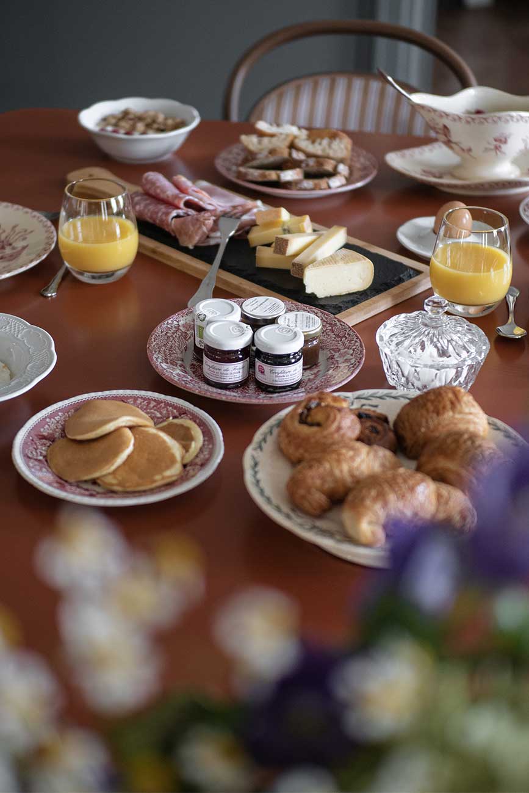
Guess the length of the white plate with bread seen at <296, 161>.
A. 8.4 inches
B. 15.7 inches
A
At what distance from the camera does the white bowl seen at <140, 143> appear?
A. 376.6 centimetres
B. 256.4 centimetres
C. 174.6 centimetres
C
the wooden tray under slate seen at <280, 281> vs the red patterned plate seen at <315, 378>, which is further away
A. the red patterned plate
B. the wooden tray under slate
B
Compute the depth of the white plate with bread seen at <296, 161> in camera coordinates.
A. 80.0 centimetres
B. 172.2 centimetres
B
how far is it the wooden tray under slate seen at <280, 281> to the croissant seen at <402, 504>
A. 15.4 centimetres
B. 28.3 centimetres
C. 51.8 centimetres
C
